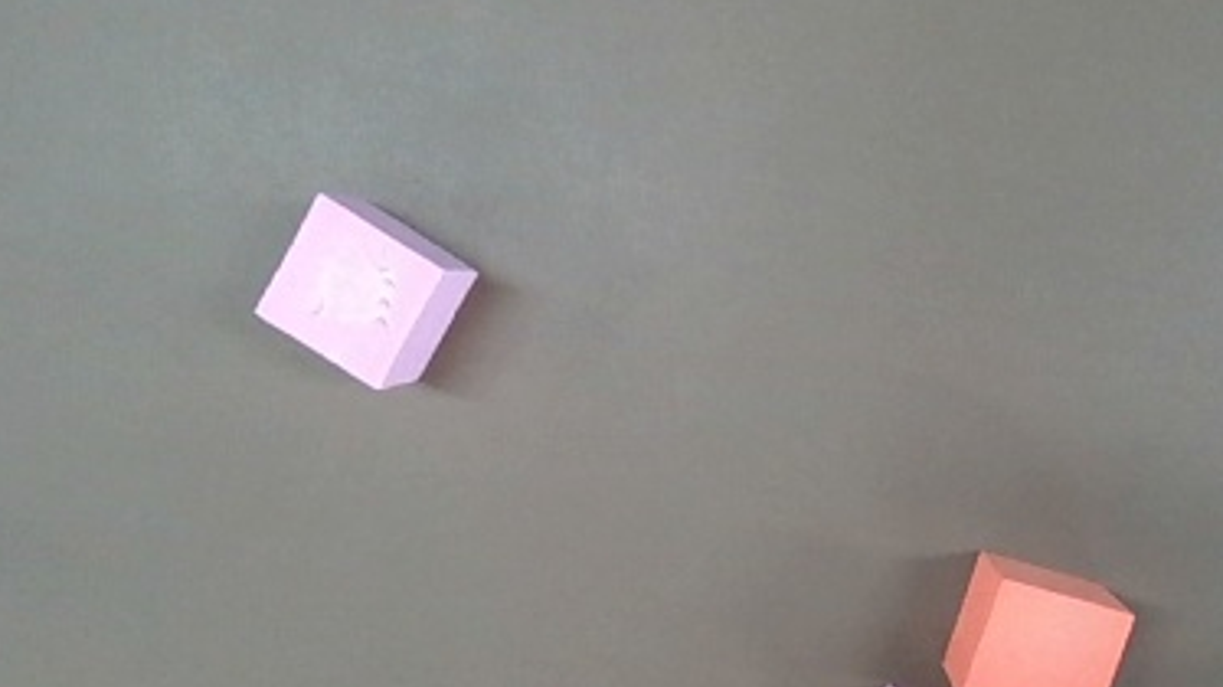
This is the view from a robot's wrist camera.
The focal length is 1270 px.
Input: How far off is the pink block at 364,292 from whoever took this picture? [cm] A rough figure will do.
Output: around 54 cm
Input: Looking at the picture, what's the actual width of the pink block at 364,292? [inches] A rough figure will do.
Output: around 3 in
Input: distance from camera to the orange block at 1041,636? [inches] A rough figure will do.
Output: around 22 in
